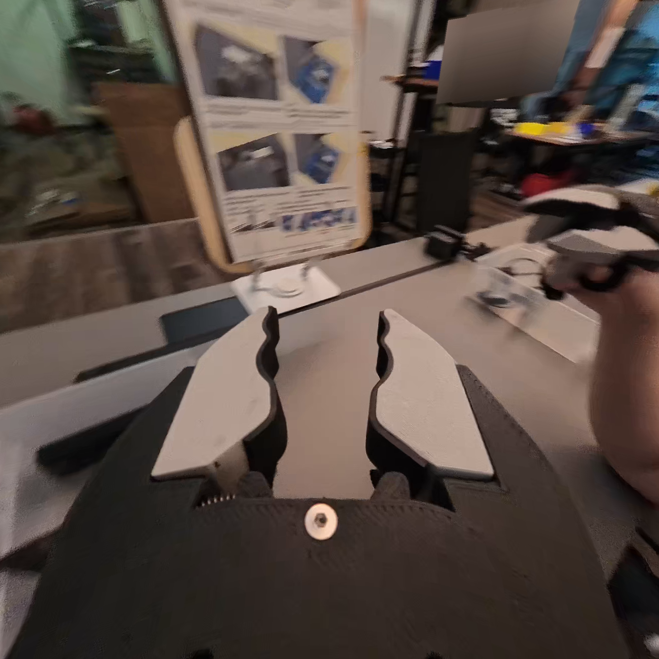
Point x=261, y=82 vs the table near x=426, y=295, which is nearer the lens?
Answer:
That's point x=261, y=82.
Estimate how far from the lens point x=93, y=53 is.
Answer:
About 420.1 centimetres.
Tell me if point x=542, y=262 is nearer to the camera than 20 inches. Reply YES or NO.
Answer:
NO
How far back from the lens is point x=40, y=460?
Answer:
30.3 centimetres or so.
